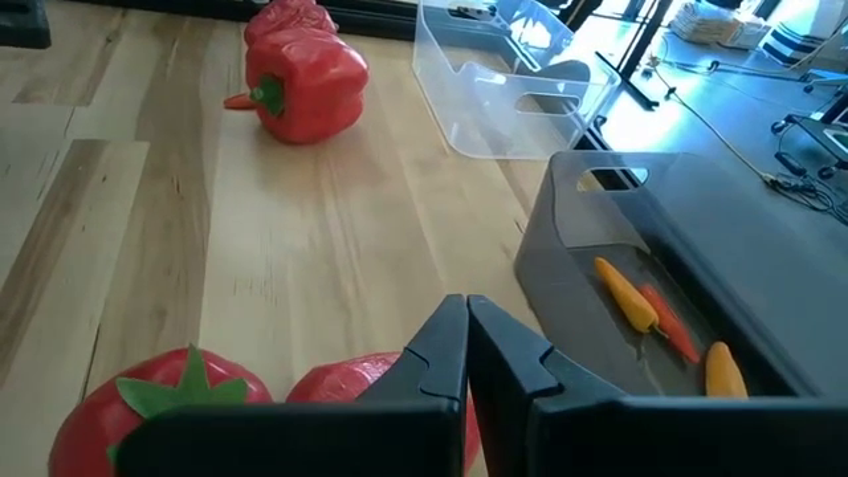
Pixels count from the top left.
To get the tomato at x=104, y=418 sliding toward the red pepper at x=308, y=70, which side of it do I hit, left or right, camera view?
left
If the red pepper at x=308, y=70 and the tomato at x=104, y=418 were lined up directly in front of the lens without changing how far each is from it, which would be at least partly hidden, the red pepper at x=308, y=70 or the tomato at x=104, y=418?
the red pepper
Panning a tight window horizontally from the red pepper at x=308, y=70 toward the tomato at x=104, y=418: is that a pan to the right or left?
left
